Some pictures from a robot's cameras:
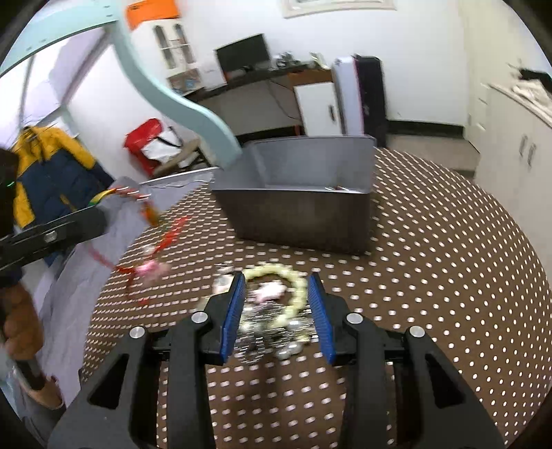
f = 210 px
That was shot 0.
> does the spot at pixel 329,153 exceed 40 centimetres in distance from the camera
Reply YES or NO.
NO.
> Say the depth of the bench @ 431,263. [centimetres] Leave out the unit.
14.3
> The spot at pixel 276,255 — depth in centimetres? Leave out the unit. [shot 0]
19.8
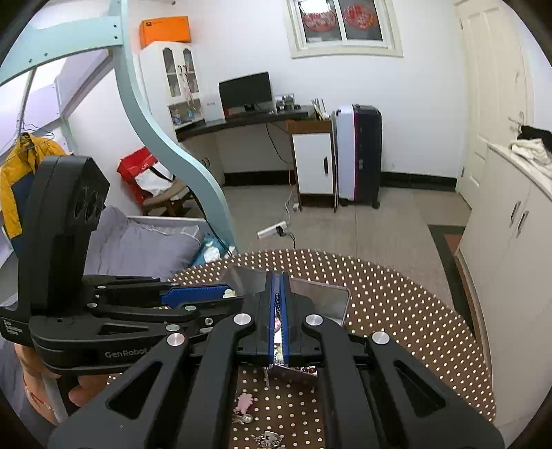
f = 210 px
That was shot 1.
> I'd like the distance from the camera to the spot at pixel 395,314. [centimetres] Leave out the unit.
21.8
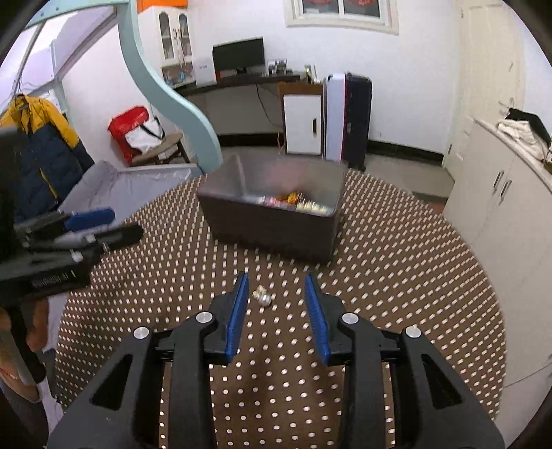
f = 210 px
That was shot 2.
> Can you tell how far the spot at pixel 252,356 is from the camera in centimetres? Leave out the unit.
14.7
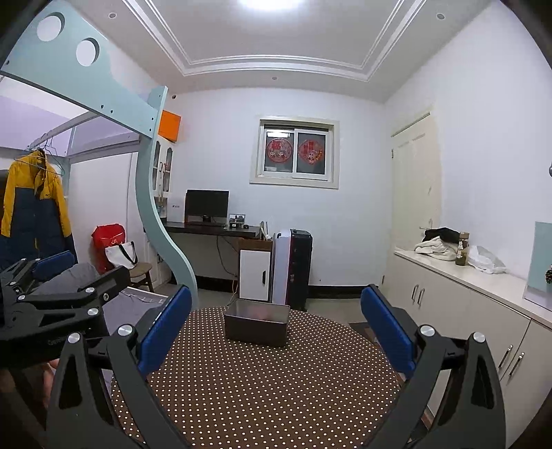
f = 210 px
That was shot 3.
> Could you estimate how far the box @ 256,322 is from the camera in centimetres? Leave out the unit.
42.6
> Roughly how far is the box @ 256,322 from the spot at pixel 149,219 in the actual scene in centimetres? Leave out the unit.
80.1
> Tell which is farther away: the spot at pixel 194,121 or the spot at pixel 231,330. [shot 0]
spot at pixel 194,121
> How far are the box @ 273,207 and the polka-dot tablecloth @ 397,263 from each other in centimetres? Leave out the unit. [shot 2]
14.3
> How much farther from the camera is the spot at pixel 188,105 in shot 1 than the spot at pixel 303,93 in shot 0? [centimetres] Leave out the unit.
50.1
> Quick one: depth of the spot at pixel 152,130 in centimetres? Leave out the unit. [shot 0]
143.3
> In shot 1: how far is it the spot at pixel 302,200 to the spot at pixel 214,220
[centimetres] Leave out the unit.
110.8
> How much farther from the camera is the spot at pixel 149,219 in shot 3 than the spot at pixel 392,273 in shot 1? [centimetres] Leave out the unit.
65.7
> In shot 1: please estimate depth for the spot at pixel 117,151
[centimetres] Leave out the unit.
127.8
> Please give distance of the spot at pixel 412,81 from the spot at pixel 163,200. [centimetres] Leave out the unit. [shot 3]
309.7
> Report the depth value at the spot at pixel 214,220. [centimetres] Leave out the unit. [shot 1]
79.2
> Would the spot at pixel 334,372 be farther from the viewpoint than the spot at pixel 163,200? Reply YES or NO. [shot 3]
NO.
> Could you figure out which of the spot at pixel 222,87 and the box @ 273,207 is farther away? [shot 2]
spot at pixel 222,87
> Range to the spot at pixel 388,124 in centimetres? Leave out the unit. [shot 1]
159.7
